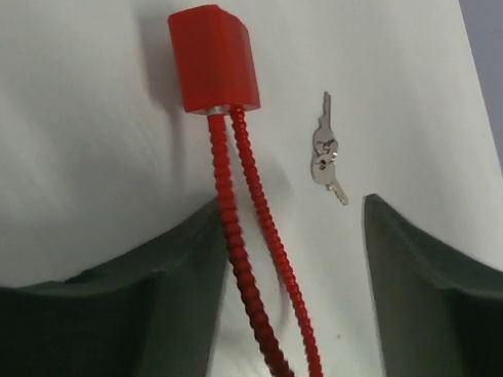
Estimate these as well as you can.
**Looking at the gripper, is the small metal key off to its left or its right? Tell me briefly.**
Pretty sure it's right.

